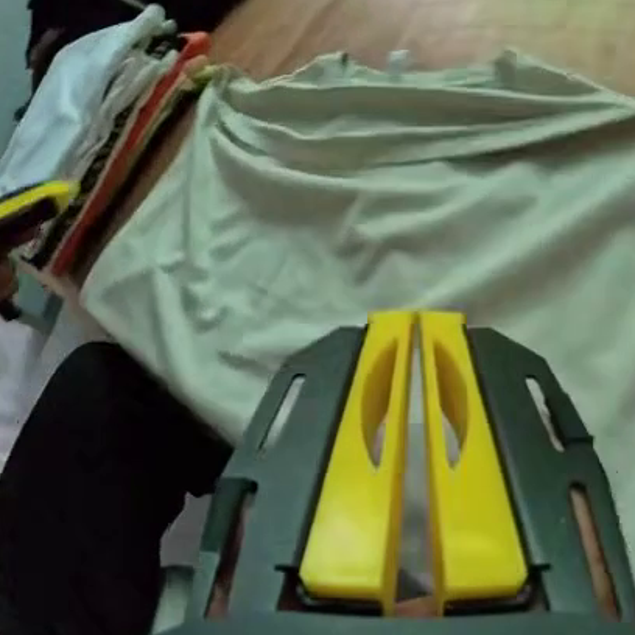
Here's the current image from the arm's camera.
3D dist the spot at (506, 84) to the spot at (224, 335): 340 mm
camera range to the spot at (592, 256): 239 mm
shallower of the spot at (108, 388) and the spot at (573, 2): the spot at (573, 2)
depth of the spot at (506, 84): 330 mm
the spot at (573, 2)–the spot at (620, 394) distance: 401 mm
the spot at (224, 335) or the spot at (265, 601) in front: the spot at (265, 601)
